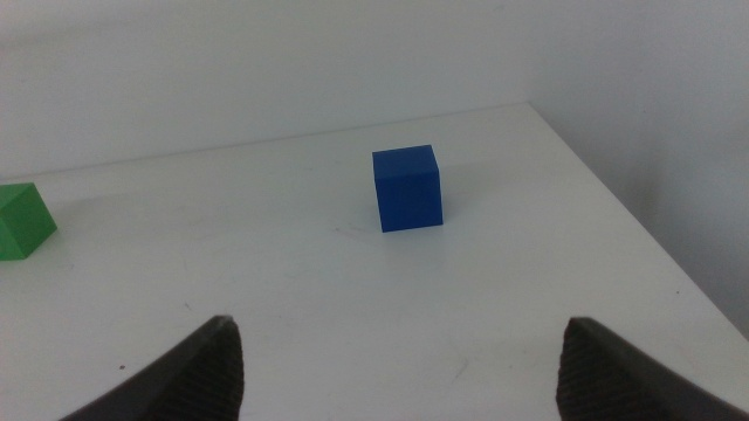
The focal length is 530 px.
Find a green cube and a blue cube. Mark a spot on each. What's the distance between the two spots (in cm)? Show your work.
Green cube: pixel (23, 220), depth ≈ 46.9 cm
Blue cube: pixel (407, 186), depth ≈ 41.2 cm
Difference in the image plane ≈ 33.6 cm
Depth difference = 46.9 - 41.2 = 5.7 cm
Total distance = √(difference in the image plane² + depth difference²) = √(33.6² + 5.7²) = 34.1 cm
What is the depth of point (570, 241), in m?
0.396
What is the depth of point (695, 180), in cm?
54.3
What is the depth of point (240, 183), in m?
0.548
